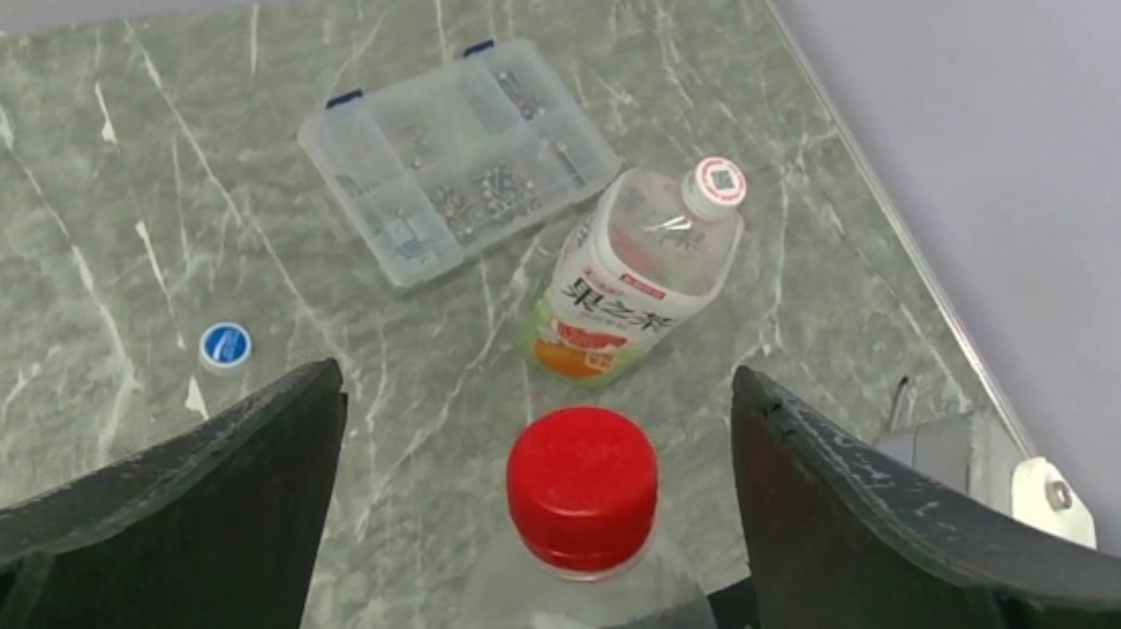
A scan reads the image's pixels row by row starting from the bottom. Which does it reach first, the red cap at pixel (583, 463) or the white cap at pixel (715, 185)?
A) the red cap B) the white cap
A

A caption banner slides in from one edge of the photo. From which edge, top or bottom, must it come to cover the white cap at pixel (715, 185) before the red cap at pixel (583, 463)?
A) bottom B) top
B

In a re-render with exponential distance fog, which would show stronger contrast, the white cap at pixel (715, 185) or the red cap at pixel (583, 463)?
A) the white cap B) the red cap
B

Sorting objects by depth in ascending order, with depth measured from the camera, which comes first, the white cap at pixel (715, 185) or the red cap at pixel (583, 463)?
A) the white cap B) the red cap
B

